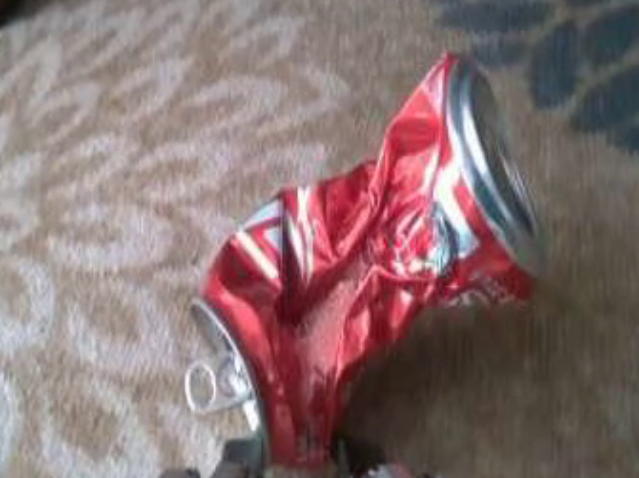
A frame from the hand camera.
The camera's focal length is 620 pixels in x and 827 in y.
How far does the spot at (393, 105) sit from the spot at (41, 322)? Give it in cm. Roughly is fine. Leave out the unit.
19
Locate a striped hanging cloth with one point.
Can't see any striped hanging cloth
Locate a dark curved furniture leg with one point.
Not in frame
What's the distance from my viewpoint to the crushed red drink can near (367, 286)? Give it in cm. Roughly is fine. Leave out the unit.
18
